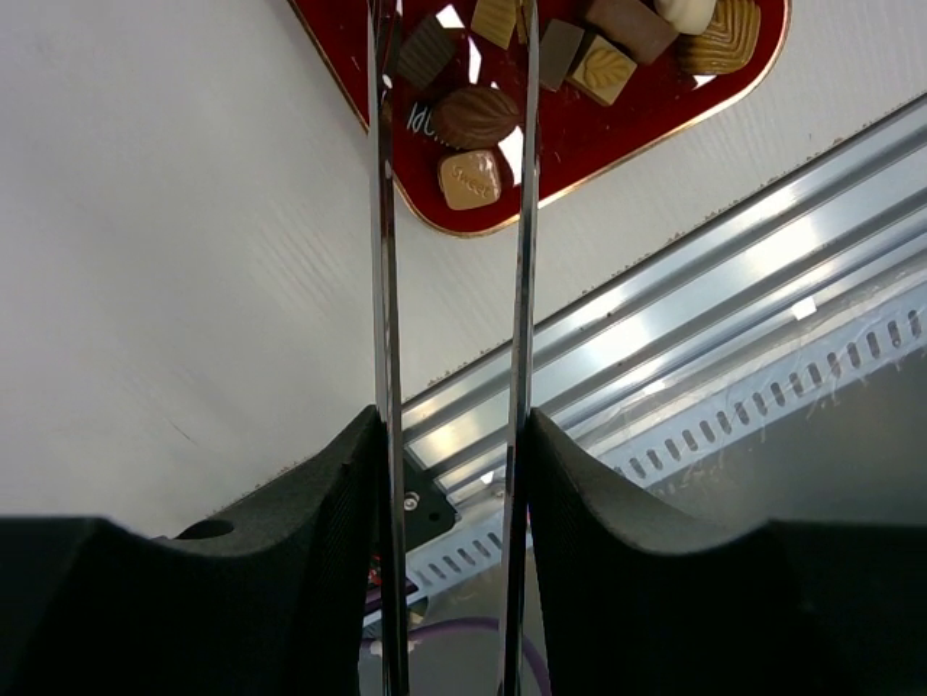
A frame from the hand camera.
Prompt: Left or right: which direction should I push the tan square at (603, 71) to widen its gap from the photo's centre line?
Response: Right

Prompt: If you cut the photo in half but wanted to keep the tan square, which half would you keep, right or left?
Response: Right

